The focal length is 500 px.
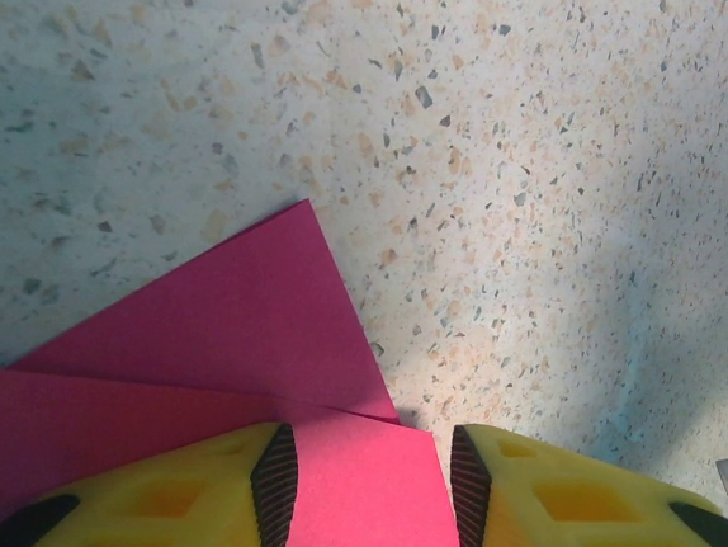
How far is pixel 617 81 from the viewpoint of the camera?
13.8cm

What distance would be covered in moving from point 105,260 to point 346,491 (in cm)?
6.7

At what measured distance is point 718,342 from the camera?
0.235 metres

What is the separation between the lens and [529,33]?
0.112m

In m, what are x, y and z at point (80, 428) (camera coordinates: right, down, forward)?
(-0.040, 0.022, 0.069)

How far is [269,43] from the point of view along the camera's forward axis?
0.077 meters

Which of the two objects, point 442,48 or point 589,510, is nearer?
point 589,510

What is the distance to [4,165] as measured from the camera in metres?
0.060

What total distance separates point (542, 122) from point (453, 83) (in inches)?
1.29

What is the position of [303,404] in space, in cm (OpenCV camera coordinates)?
(-1.1, 2.4, 9.3)

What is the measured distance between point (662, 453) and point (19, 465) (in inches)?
9.58

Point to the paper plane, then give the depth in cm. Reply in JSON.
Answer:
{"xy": [211, 340], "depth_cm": 8.0}

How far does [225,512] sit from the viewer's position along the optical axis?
0.200ft

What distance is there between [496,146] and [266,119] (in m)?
0.058

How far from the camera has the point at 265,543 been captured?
0.260ft

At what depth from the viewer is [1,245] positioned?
2.44 inches

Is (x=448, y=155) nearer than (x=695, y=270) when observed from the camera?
Yes

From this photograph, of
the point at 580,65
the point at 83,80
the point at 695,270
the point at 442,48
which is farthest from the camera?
the point at 695,270
